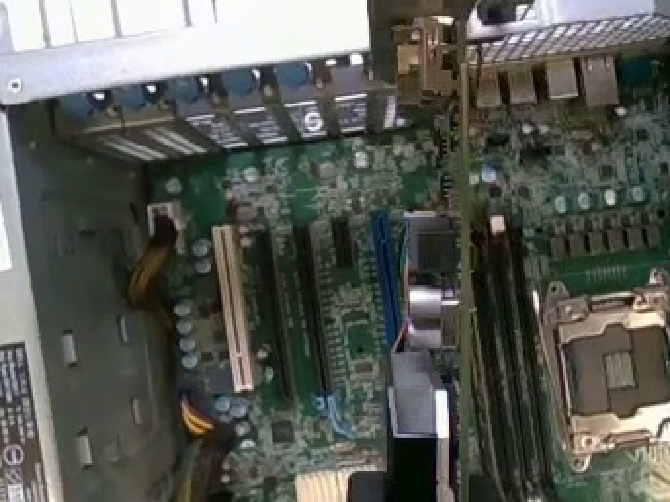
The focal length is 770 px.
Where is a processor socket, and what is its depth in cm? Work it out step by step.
Pixel: (616, 348)
Edge pixels: (607, 294), (629, 446)
Apparent span = √((629 - 607)² + (446 - 294)²) = 154 px
Real span ≈ 8.2 cm
Depth = focal length × real span / apparent span = 770 × 8.2 / 154 = 41.0 cm
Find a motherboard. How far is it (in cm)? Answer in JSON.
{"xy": [626, 399], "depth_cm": 40.8}
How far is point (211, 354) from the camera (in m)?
0.405
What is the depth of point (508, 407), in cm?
40.7
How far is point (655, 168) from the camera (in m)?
0.406
